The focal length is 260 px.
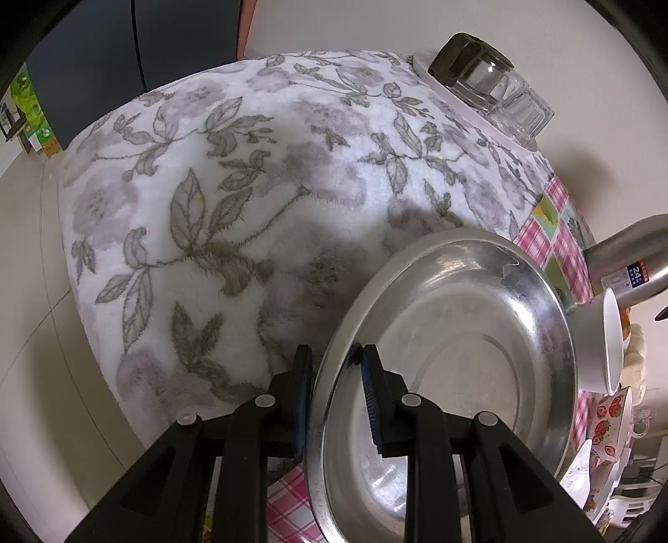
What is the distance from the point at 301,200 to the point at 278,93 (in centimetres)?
13.1

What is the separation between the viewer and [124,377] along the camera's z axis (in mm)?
96

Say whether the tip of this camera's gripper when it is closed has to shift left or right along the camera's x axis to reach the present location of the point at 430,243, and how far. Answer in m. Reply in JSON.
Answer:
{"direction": "right", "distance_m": 0.051}

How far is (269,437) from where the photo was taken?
0.211 feet

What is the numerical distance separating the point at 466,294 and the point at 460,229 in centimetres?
4.5

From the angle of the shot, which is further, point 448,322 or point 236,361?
point 448,322

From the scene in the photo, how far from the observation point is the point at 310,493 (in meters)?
0.077

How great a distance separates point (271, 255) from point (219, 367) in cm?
6.5

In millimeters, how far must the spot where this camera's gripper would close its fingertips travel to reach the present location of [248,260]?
67

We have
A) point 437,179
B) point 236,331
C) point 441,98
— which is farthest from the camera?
point 441,98

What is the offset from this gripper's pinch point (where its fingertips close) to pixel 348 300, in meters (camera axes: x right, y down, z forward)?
(0.009, -0.027, 0.010)

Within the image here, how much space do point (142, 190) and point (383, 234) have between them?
16.5 cm

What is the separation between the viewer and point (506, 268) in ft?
0.492

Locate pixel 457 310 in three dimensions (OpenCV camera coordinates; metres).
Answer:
(0.079, 0.015, 0.149)

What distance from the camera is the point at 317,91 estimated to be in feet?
0.640

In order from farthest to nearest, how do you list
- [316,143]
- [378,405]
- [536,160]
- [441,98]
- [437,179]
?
[536,160] → [441,98] → [437,179] → [316,143] → [378,405]

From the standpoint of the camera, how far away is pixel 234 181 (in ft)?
0.474

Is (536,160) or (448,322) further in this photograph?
(536,160)

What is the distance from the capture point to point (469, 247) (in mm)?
139

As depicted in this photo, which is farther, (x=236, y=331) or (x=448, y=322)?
(x=448, y=322)

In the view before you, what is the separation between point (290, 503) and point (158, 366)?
3.79 inches

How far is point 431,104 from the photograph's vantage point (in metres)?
0.245

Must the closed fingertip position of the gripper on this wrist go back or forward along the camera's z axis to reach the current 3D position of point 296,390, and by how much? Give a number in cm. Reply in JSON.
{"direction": "back", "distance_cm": 4.7}

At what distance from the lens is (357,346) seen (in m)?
0.115

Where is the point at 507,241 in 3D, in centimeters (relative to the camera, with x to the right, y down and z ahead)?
(11.8, -3.1, 14.3)

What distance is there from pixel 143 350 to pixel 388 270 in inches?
5.15

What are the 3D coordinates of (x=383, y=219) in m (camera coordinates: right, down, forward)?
(0.033, -0.045, 0.163)
